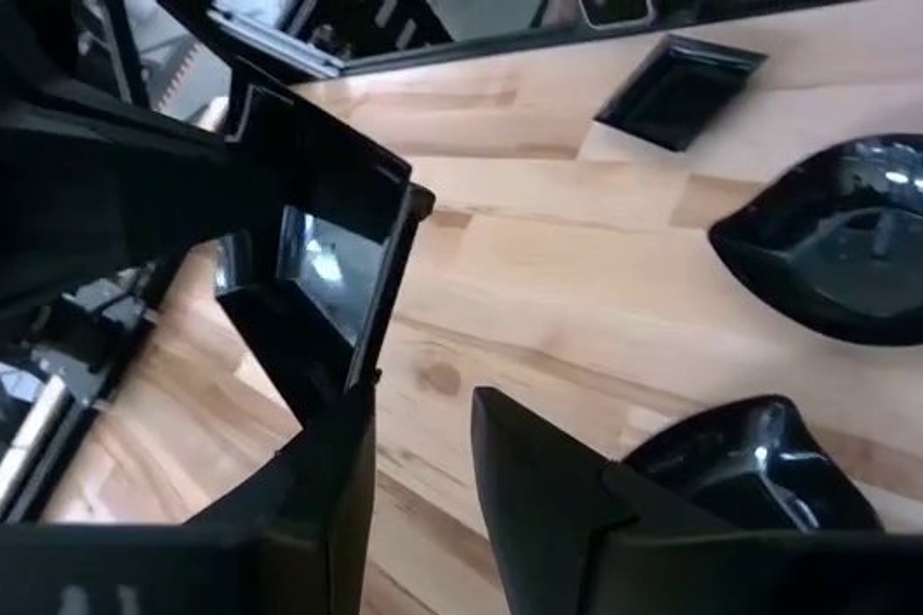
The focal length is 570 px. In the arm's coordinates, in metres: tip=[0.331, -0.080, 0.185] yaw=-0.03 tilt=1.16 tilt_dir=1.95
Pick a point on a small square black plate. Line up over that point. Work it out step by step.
Small square black plate: pixel (692, 75)
Where the gripper would land: (727, 574)
Gap right in the image ≈ 0.075 m, ignoring height (the point only appears left of the landing spot because of the viewpoint)
Gap up in the image ≈ 0.248 m
Image right, in the arm's axes = (cos(yaw), sin(yaw)) = (cos(-0.03), sin(-0.03)) = (1.000, -0.030)
Image up, in the arm's axes = (-sin(yaw), cos(yaw)) = (0.030, 1.000)
Move = gap right × image right + gap up × image up = 0.075 × (1.000, -0.030) + 0.248 × (0.030, 1.000) = (0.082, 0.246) m
Goal = tip + move = (0.331, -0.080) + (0.082, 0.246) = (0.413, 0.166) m
Distance to move = √(0.082² + 0.246²) = 0.259 m
Lined up to begin with (within 0.02 m)? 0.259 ≥ 0.02, so no
